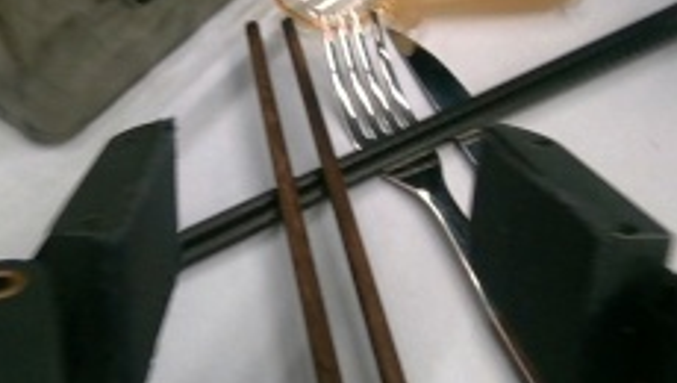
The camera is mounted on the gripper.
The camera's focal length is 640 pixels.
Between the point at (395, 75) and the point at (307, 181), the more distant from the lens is the point at (395, 75).
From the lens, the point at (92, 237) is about 6.9 cm away.
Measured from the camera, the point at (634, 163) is 21.9 cm away.
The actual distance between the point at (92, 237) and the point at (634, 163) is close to 19.4 cm.
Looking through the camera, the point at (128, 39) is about 17.9 cm away.
